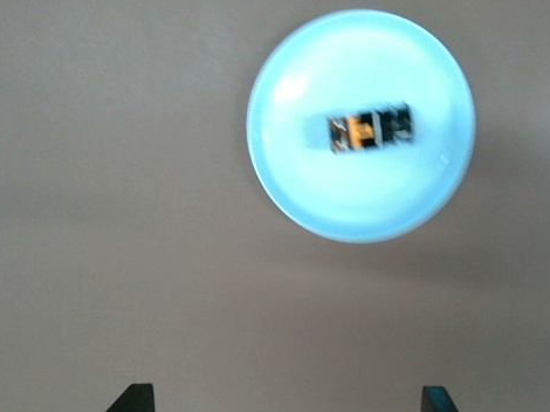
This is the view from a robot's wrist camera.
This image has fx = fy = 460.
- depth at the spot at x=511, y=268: 0.400m
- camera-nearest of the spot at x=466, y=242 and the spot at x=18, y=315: the spot at x=466, y=242
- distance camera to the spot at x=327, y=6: 0.375m
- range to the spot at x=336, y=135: 0.361m
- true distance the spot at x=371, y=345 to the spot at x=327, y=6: 0.307m
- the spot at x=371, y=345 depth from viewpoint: 0.430m
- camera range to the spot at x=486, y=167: 0.385m
